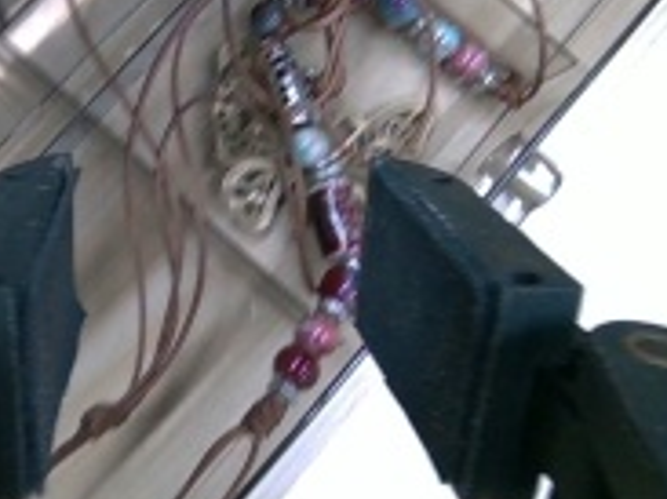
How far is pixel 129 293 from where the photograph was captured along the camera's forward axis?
0.16 metres

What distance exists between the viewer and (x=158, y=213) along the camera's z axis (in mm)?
161

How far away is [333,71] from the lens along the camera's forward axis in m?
0.17

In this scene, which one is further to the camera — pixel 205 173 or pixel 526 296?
pixel 205 173

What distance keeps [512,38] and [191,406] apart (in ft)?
0.35

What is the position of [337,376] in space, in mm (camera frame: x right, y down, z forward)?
(0, 26, 167)

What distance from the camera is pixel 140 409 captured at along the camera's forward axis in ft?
0.51

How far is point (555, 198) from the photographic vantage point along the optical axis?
18.1cm

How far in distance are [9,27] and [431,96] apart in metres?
0.09

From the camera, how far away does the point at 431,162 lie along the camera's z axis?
0.18 meters

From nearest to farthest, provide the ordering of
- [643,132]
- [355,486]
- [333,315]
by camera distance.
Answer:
[333,315], [355,486], [643,132]

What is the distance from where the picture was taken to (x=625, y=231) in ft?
0.60

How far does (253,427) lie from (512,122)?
8.6cm

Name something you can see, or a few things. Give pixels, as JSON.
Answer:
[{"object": "beaded necklace", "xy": [333, 162]}]

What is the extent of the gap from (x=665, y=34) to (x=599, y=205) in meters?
0.04

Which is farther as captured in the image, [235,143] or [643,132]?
[643,132]

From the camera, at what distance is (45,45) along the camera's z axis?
0.518 feet

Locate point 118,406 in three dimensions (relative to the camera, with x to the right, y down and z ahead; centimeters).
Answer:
(-4.2, 3.1, 15.1)
